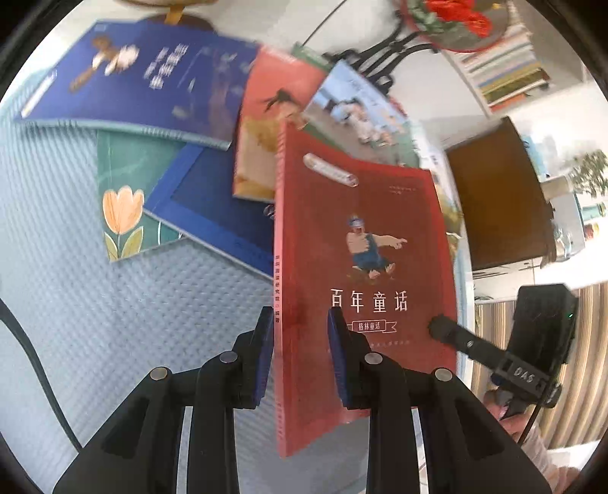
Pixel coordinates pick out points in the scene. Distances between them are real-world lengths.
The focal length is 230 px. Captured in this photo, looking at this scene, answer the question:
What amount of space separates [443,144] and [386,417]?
0.73 metres

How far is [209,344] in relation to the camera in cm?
13.8

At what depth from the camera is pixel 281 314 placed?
11.4 cm

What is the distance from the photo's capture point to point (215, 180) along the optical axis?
0.15m

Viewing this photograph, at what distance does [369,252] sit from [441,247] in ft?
0.22

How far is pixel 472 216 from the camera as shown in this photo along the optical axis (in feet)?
1.64

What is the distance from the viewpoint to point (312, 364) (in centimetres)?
11.9

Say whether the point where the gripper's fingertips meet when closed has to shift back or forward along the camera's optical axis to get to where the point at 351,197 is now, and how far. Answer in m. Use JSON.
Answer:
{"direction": "forward", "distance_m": 0.041}

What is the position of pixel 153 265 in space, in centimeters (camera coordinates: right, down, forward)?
(-9.4, 0.8, 12.7)

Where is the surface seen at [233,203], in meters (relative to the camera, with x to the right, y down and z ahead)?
(-0.047, -0.034, 0.155)

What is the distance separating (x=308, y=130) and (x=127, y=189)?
159 mm

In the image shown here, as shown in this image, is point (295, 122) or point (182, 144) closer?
point (182, 144)

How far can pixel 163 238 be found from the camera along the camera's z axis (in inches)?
5.13

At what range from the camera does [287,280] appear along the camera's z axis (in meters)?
0.12

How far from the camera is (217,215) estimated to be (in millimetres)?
148

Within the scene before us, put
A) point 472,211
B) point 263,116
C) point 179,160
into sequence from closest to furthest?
point 179,160
point 263,116
point 472,211

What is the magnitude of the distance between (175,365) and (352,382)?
116mm

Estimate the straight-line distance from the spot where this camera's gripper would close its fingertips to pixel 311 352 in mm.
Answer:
23

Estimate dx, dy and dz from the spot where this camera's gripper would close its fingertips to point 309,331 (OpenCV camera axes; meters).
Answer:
(0.005, 0.009, -0.004)

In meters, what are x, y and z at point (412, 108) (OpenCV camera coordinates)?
(0.258, -0.339, 0.424)

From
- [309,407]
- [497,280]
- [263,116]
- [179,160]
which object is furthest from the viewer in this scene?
[497,280]

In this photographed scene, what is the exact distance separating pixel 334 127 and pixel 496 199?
0.53m

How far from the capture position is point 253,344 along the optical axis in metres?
0.09

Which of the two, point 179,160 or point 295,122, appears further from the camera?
point 295,122

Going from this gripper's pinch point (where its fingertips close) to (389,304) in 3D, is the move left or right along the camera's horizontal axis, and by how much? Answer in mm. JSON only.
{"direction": "right", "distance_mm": 63}

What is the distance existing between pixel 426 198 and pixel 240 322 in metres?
0.19
